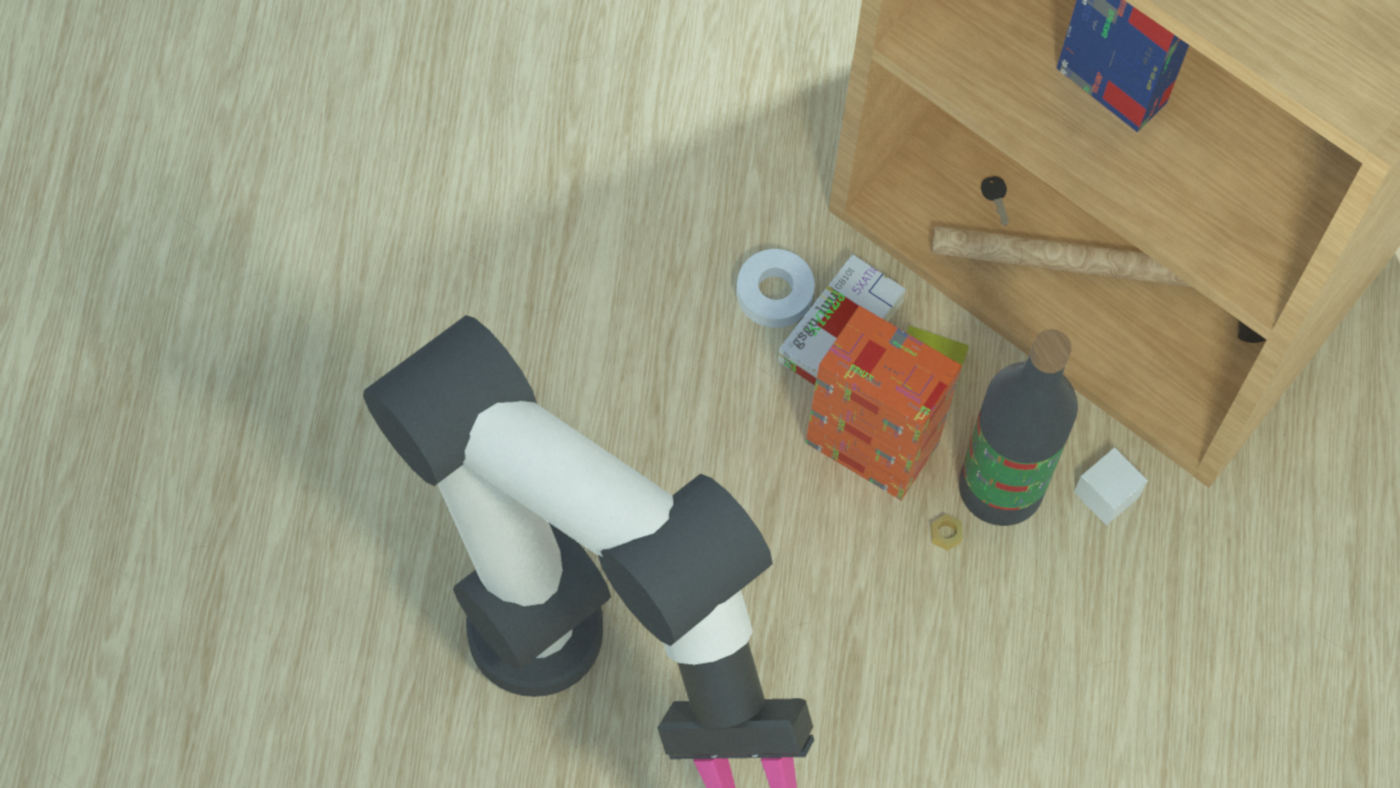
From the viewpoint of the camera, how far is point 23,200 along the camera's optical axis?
8.114 ft

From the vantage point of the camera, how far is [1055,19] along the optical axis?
2.217m

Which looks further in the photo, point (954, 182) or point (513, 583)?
point (954, 182)

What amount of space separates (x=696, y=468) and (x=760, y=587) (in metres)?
0.122

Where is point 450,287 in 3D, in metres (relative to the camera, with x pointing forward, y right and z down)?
(2.452, -0.224, -0.096)

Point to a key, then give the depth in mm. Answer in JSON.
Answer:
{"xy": [996, 195], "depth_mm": 2481}

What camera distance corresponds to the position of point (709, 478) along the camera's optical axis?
2007 mm

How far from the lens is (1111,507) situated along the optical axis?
2.346 m

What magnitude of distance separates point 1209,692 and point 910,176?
539 millimetres

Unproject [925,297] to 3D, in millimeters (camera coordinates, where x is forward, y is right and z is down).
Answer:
(2462, 203, -87)

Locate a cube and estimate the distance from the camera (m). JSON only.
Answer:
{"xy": [1110, 486], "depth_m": 2.352}

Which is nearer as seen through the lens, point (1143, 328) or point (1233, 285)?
point (1233, 285)

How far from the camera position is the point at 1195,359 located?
2427 millimetres

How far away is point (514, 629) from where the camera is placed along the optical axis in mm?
2181

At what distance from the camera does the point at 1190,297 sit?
8.039 ft

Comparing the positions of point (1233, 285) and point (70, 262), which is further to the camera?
point (70, 262)

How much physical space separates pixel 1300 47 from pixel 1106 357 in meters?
0.592

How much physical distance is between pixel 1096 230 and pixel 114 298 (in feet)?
2.906

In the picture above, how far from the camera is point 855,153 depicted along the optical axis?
7.773ft
